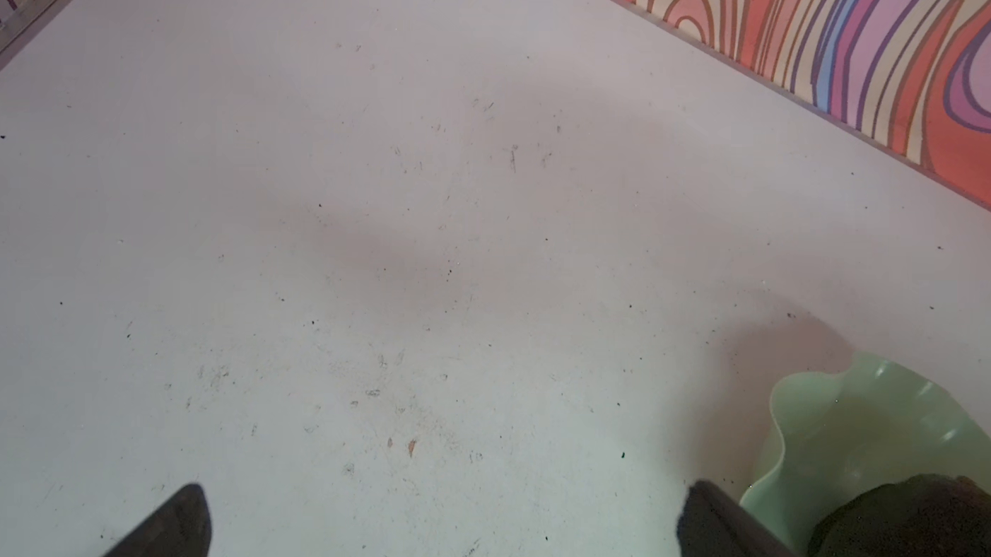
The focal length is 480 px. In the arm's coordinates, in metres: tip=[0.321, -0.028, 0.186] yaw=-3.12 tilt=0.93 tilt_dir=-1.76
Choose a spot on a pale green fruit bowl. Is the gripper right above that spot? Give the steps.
Pale green fruit bowl: at (868, 426)
Going straight down, the gripper lands at: (343, 495)
Error right in the image ≈ 0.326 m
Error up in the image ≈ 0.034 m
Image right, in the arm's axes = (cos(yaw), sin(yaw)) = (cos(-3.12), sin(-3.12)) = (-1.000, -0.022)
Image up, in the arm's axes = (-sin(yaw), cos(yaw)) = (0.022, -1.000)
Move = error right × image right + error up × image up = 0.326 × (-1.000, -0.022) + 0.034 × (0.022, -1.000) = (-0.325, -0.041) m
Goal = tip + move = (0.321, -0.028) + (-0.325, -0.041) = (-0.004, -0.069) m
Length of the move = √((-0.325)² + (-0.041)²) = 0.328 m
Lined up (within 0.02 m)? 0.328 ≥ 0.02, so no
